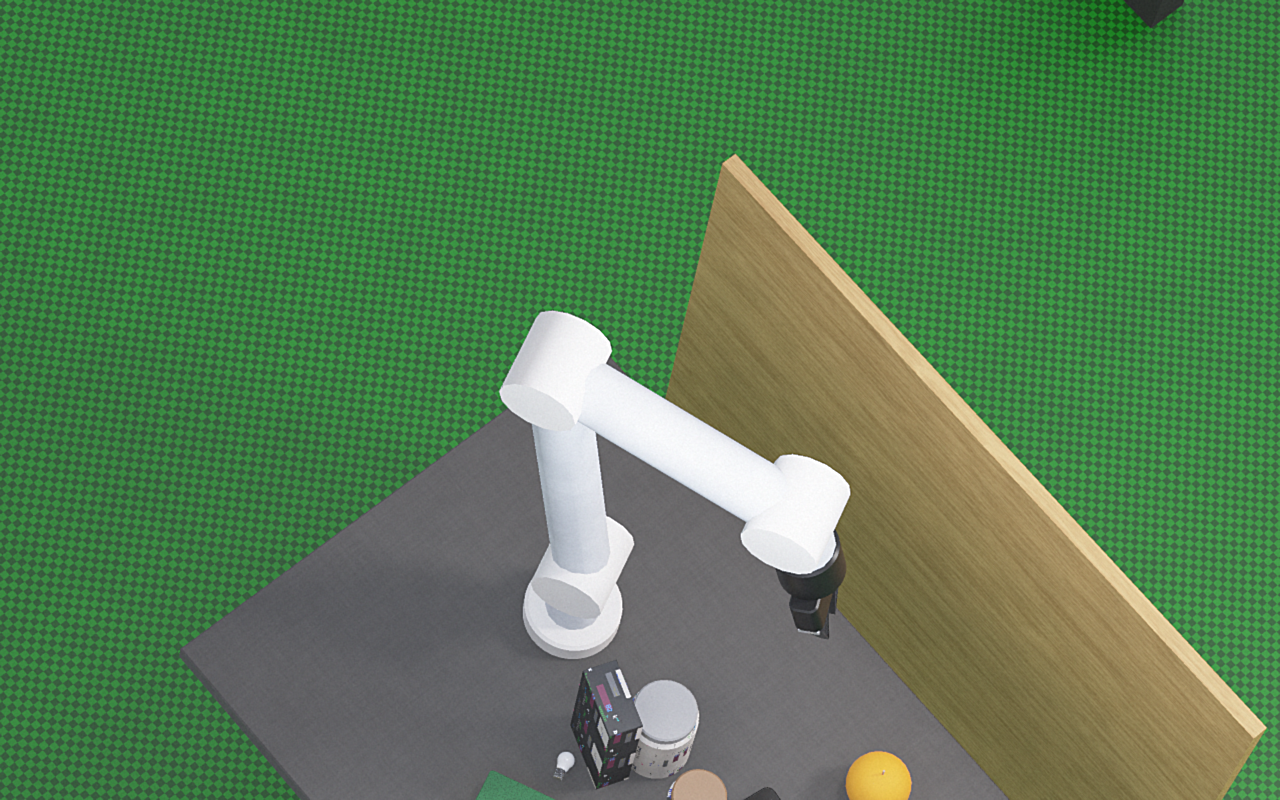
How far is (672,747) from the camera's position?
5304 mm

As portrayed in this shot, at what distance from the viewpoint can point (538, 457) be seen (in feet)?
16.615

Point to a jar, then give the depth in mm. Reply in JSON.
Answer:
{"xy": [664, 728], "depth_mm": 5292}

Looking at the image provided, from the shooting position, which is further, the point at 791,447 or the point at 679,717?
the point at 791,447

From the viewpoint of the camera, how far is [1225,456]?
6.564 metres

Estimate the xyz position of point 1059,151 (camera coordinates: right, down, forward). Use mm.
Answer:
(600, -355, 6738)

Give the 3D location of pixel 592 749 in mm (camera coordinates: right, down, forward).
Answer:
(-54, 396, 5334)

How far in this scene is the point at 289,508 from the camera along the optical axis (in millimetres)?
6398

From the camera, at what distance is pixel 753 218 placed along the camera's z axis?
547.8 centimetres

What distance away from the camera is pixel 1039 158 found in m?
6.730

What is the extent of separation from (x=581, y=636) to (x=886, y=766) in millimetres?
382

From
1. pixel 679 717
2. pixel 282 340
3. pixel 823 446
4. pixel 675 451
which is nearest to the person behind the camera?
pixel 675 451

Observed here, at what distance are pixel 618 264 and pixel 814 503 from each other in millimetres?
1704

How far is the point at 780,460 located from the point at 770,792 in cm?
57.4

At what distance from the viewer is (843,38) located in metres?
6.780

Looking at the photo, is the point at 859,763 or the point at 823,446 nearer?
the point at 859,763

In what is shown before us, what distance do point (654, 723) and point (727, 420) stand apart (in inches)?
28.53

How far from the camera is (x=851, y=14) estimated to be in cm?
679.8
